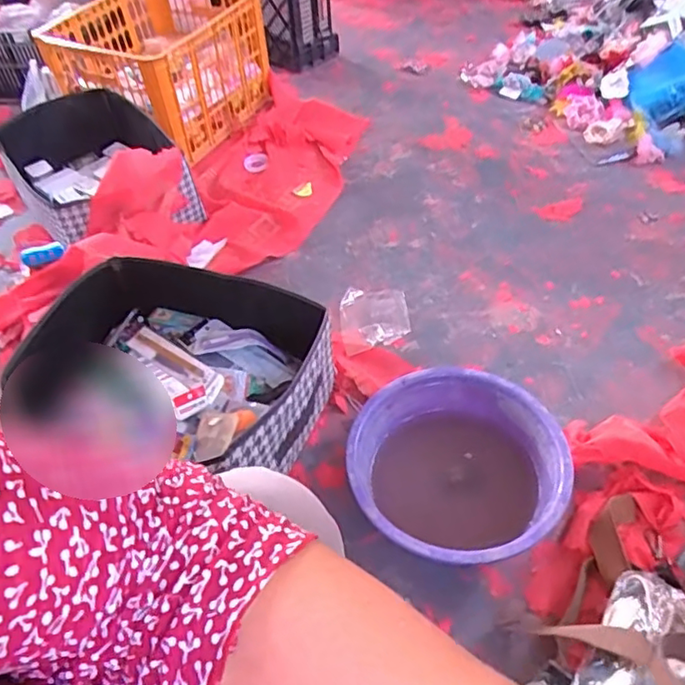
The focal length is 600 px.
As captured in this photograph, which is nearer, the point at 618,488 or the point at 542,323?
the point at 618,488

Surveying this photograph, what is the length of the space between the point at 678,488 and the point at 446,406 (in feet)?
1.134

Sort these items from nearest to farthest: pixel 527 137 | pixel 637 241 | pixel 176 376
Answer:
pixel 176 376
pixel 637 241
pixel 527 137

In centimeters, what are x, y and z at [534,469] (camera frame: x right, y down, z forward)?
(27.0, 17.8, 84.6)

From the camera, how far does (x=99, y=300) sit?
1093mm

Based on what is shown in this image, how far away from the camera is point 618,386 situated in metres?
1.002

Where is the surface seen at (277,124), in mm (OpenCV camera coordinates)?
(-177, -588, 1628)

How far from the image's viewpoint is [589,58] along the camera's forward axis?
1.621 meters

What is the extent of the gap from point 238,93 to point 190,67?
0.481 feet

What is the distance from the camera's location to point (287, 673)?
229mm

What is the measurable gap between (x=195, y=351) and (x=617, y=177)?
1061 mm

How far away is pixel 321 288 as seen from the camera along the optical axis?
1.213m

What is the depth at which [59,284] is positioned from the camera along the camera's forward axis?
3.691 ft

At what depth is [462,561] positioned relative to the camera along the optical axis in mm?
725

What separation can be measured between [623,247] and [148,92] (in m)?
1.222

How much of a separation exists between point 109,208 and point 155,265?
0.296m

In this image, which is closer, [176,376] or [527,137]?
[176,376]

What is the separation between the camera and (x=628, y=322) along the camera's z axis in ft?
3.688

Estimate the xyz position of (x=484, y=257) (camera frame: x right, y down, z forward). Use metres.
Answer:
(0.299, -0.180, 1.268)

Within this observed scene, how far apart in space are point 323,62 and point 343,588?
6.736ft

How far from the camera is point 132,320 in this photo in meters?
1.108

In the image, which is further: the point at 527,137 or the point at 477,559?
the point at 527,137

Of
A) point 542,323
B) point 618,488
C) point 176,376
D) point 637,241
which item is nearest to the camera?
point 618,488
